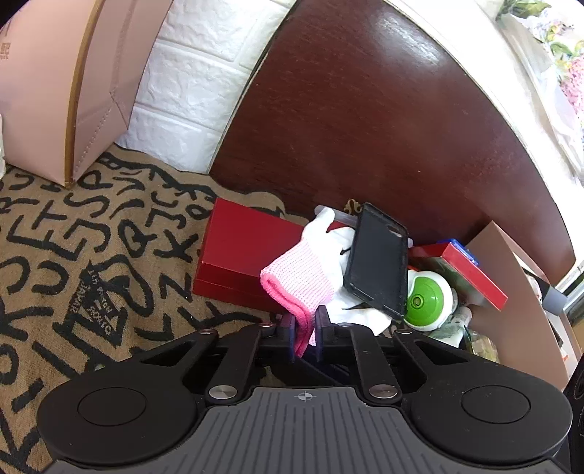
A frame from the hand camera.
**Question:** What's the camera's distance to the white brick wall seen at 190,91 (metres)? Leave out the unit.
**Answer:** 0.228

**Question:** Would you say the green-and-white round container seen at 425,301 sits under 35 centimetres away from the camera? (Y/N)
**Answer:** Y.

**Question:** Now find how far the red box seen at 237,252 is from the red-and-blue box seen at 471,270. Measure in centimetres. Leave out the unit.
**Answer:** 22.1

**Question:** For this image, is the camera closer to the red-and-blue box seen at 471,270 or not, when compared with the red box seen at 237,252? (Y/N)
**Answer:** N.

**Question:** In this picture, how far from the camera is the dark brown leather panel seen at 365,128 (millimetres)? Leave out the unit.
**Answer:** 260

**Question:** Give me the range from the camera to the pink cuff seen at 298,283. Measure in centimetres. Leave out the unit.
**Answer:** 16.6

